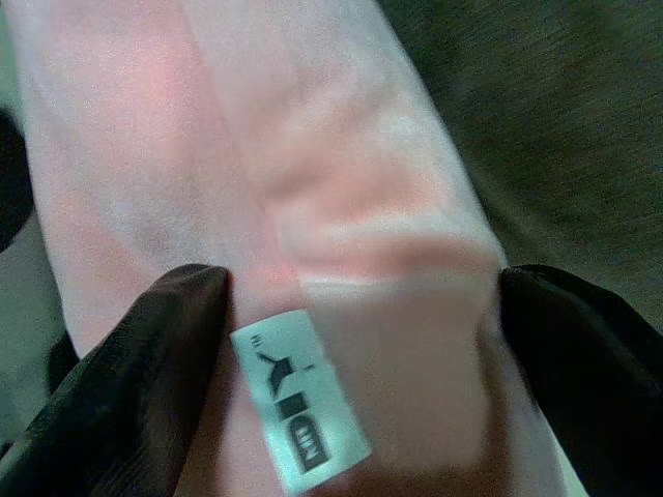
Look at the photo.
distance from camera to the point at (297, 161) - 9.2 centimeters
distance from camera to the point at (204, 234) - 9.7 centimeters
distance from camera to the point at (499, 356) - 9.1 centimeters
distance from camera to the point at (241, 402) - 8.4 centimeters
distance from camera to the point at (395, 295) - 8.6 centimeters
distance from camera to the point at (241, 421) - 8.7 centimeters
